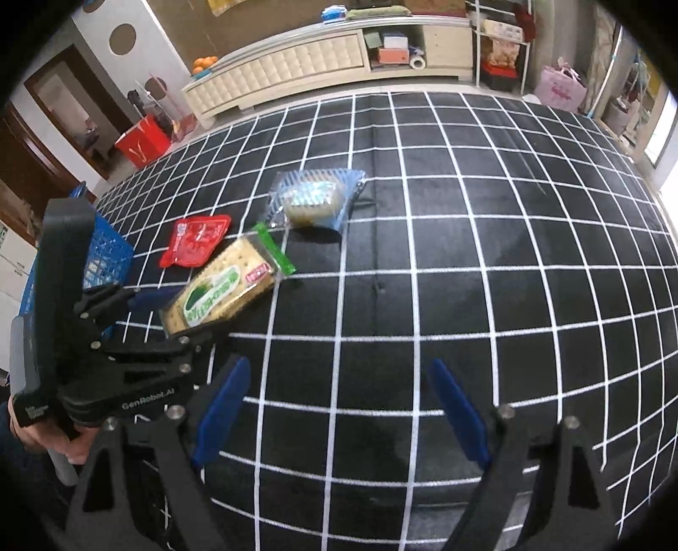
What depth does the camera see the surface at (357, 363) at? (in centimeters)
Somewhere near 15.9 cm.
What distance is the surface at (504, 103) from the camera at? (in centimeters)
It's about 23.8 cm away.
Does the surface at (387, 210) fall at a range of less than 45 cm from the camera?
Yes
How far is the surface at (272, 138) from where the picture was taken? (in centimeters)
The depth is 29.2 cm.
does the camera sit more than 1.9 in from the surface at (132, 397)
Yes
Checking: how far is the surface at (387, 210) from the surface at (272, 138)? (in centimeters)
I get 20.6 cm.
